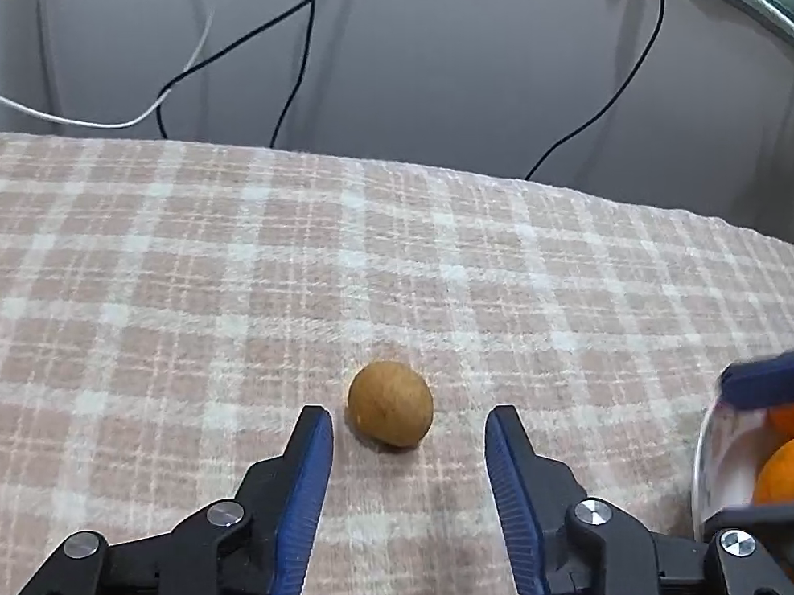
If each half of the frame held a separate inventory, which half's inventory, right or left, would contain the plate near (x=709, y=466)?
right
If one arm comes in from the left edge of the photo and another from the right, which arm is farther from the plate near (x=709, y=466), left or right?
left
